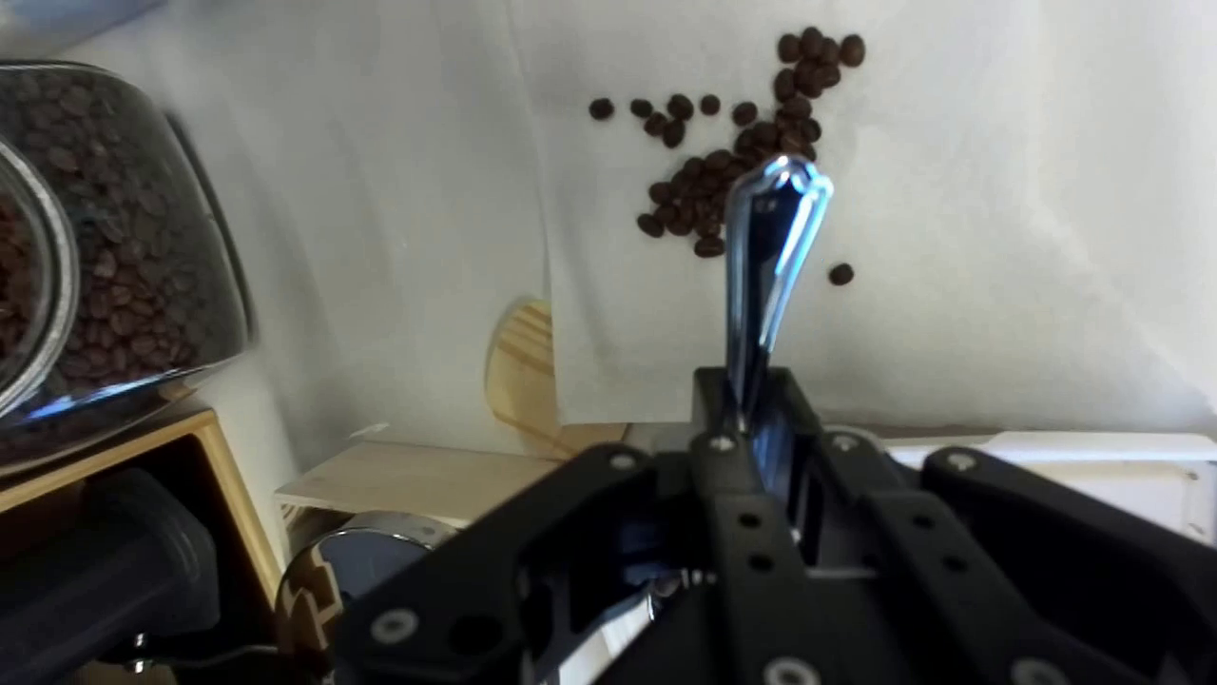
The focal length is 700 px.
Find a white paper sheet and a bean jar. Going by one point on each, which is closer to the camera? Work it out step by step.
White paper sheet: pixel (1012, 106), depth: about 23.1 cm
Bean jar: pixel (120, 296), depth: about 26.6 cm
Depths: 23.1 < 26.6
Answer: white paper sheet
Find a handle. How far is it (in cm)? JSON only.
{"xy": [780, 196], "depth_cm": 13.7}
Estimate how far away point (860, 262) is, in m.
0.26
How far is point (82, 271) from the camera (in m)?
0.25
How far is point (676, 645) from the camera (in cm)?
8.4
